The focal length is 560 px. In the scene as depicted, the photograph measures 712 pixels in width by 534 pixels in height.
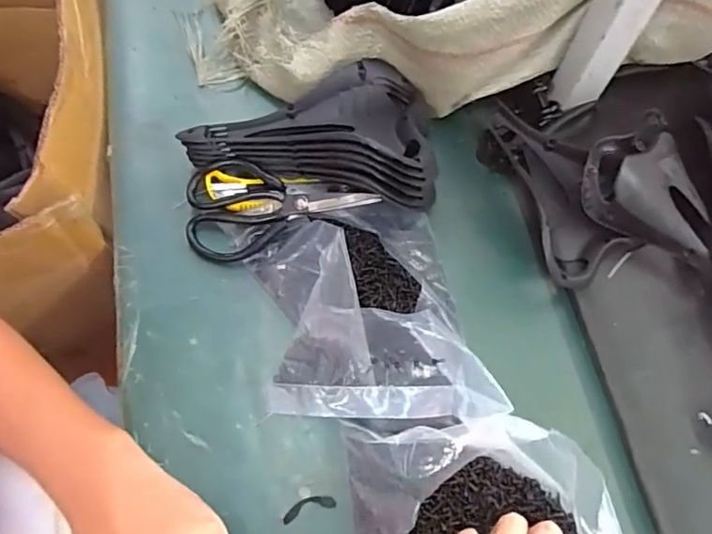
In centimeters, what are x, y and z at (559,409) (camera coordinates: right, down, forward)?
(19.6, 13.7, 54.3)

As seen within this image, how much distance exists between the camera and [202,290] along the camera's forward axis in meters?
0.55

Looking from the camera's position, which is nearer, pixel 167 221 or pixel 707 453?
pixel 707 453

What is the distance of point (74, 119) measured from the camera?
59.2 centimetres

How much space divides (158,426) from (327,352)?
0.528 feet

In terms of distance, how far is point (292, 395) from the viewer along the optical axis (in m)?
0.50

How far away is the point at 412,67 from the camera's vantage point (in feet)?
1.90

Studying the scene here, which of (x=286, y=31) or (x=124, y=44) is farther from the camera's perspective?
(x=124, y=44)

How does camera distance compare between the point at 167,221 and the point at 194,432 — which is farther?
the point at 167,221

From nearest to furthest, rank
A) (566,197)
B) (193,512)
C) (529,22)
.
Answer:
(193,512) → (529,22) → (566,197)

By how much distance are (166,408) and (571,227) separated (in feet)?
1.41

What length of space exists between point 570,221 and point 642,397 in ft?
0.60

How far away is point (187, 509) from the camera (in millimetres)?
372

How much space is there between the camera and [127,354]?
1.712 ft

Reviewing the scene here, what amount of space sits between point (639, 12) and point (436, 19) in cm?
19.3

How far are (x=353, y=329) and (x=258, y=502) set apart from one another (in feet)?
0.55

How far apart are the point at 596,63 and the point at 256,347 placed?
44.7 cm

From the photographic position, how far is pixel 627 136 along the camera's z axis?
1.832 ft

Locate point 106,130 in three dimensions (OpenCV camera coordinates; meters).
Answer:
(-0.286, -0.157, 0.646)

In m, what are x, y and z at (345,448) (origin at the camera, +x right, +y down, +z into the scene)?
(-0.009, 0.158, 0.488)

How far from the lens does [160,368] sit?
0.52 metres

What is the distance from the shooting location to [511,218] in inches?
24.09

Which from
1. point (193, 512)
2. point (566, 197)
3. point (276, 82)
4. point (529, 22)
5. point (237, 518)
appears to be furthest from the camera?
point (276, 82)
